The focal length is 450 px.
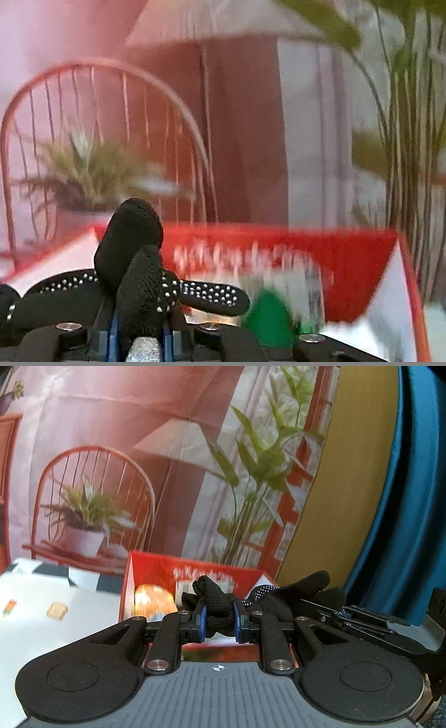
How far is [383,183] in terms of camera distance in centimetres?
60.2

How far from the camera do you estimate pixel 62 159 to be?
745 mm

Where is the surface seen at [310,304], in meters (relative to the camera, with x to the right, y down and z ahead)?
(0.081, 0.109, 0.402)

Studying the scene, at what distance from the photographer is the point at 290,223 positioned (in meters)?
0.657

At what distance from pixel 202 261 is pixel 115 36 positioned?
15.90 inches

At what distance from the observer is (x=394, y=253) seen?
36.8 centimetres

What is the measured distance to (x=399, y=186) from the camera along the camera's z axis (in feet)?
1.954

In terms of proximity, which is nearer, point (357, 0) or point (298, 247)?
point (298, 247)

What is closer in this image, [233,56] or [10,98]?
[233,56]

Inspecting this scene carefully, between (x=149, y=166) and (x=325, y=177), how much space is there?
0.866ft

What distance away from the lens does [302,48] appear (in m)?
0.594

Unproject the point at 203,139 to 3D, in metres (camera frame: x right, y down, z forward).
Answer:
(-0.028, -0.059, 0.664)

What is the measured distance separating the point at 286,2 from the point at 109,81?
292 millimetres

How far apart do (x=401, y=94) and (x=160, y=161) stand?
0.362 metres

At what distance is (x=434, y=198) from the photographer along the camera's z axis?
0.581 metres

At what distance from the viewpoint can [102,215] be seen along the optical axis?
29.32 inches

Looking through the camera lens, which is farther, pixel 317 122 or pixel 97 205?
pixel 97 205

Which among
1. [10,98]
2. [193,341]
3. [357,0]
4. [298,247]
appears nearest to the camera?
[193,341]

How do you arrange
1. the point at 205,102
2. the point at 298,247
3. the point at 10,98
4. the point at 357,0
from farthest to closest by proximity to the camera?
the point at 10,98
the point at 205,102
the point at 357,0
the point at 298,247

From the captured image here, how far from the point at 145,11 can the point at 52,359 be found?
0.636 meters

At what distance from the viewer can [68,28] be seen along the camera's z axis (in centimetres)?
68.3

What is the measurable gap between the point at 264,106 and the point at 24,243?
52.1 cm

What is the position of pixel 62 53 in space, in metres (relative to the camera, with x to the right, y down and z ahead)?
(-0.254, -0.210, 0.697)
